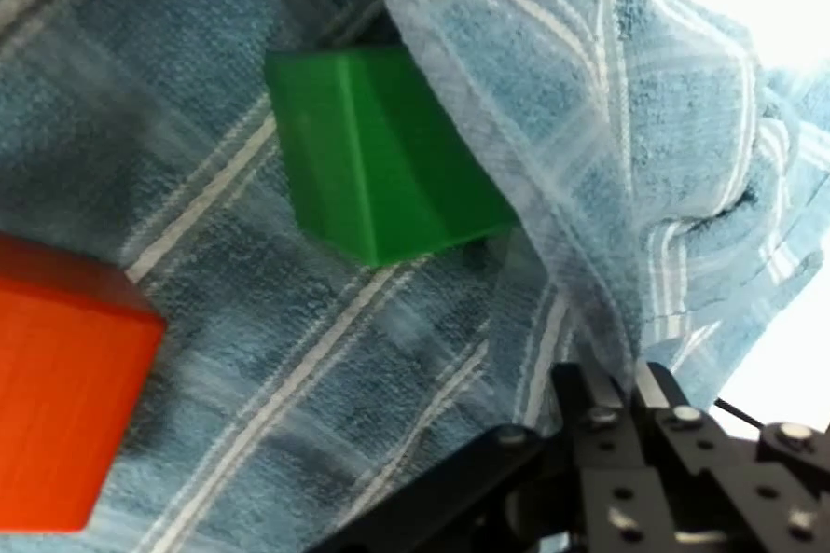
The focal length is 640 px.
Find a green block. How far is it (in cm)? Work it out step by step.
Location: (396, 196)
Endpoints: (359, 48), (416, 256)
Size in pixels = sqrt((416 - 359)^2 + (256 - 48)^2) = 216 px
Actual size ≈ 5.0 cm
Distance from the camera = focal length * actual size / size in pixels = 640 * 5.0 / 216 = 14.8 cm
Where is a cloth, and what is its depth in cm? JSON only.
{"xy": [85, 124], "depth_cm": 15.3}
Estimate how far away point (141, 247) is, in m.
0.171
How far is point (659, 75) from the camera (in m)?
0.195
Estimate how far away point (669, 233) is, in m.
0.239
